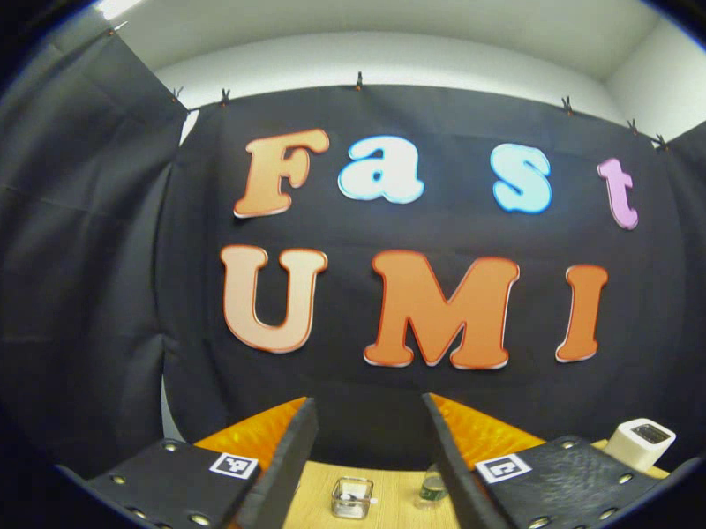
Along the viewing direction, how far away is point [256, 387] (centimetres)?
~58.9cm
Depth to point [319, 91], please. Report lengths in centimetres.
~71.6cm
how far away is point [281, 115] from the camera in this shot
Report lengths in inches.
~28.7in
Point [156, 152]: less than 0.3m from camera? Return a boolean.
false
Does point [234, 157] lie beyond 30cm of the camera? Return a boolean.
true
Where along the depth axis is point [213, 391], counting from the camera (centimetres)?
~61.3cm
